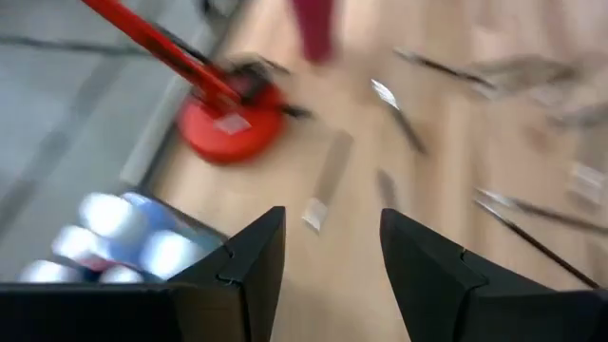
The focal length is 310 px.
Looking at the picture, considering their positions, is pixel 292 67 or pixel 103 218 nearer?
pixel 103 218

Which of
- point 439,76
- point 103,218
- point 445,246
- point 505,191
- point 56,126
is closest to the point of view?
point 445,246

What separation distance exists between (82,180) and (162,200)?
138.7cm

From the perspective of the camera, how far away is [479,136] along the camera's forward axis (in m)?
0.39

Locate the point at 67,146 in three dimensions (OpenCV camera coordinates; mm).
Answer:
(-1228, -138, 1572)

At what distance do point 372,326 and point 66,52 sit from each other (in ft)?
8.14

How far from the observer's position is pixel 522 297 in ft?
0.15

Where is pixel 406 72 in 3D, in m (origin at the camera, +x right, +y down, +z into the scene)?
(0.148, -0.149, 0.454)

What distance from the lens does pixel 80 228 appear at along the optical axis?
0.27 meters

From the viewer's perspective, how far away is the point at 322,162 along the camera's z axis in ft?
1.30

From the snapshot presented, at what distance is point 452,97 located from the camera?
0.42 m

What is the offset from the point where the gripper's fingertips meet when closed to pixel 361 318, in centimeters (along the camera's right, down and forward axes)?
(4.5, 12.5, 19.5)

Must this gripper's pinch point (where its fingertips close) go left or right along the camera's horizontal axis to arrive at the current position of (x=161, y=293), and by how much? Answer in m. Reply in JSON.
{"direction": "left", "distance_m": 0.027}

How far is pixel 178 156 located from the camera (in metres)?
0.42

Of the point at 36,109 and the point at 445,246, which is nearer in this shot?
the point at 445,246

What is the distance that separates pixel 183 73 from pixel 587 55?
54.8cm

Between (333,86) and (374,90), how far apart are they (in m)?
0.06

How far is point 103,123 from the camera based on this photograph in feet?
5.33

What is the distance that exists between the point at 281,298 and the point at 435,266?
0.923 ft

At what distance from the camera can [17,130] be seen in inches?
65.61

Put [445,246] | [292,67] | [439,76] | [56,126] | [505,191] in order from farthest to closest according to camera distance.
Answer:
[56,126]
[292,67]
[439,76]
[505,191]
[445,246]

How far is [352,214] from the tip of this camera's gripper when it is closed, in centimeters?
25.4

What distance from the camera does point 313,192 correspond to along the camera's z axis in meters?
0.38

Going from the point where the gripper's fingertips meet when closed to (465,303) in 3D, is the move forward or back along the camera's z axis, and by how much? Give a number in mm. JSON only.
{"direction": "back", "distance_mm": 52}

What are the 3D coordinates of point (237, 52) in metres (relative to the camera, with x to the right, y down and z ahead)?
(-0.114, -0.202, 0.514)

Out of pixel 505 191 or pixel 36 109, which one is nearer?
pixel 505 191

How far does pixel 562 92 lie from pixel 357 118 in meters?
0.28
